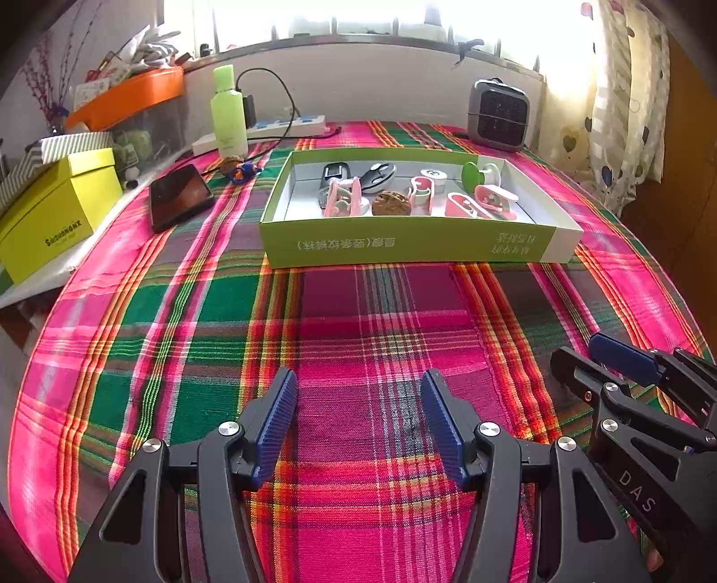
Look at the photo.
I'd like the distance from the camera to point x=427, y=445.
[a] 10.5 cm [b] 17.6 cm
a

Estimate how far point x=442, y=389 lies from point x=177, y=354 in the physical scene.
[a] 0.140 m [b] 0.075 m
a

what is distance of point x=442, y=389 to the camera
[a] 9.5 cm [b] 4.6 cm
a

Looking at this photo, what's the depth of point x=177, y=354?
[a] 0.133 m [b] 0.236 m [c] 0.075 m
a

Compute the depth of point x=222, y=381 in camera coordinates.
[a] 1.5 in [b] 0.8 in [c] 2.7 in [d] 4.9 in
d

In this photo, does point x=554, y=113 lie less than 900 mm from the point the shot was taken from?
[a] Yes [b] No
a

